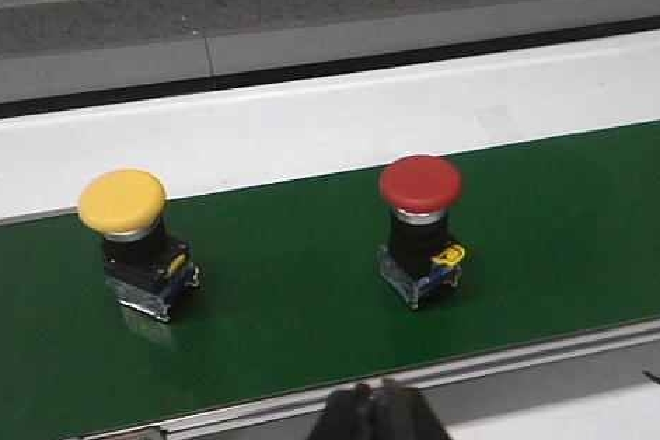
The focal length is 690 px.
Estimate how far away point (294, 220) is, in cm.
40.7
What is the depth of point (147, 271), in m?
0.335
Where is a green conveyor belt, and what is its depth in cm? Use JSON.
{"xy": [604, 229], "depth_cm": 40.0}
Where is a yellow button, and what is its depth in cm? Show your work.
Location: (125, 198)
Edge pixels: (80, 201), (164, 201)
Size in the image = 164 - 80 = 84 px
Actual size ≈ 3.7 cm
Distance from the camera = focal length · actual size / size in the image = 690 · 3.7 / 84 = 30.4 cm
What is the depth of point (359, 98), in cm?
59.3
